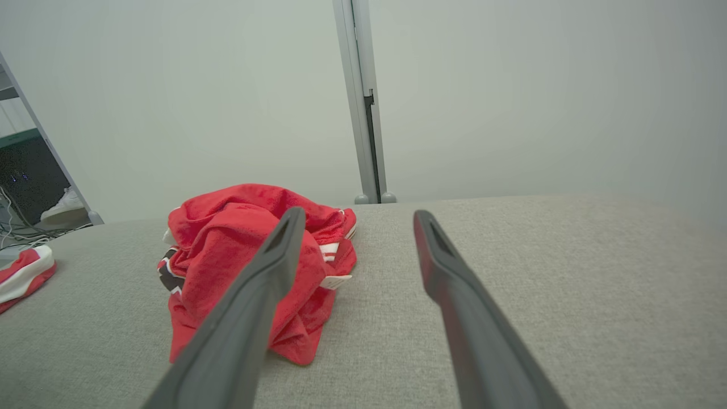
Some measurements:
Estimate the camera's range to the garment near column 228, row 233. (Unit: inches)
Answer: 7.1 in.
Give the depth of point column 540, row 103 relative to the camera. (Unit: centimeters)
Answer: Estimated at 54.7 cm.
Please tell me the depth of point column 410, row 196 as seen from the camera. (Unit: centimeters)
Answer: I'd estimate 69.6 cm.
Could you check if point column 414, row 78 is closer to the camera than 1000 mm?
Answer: yes
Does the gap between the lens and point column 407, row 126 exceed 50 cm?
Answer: yes
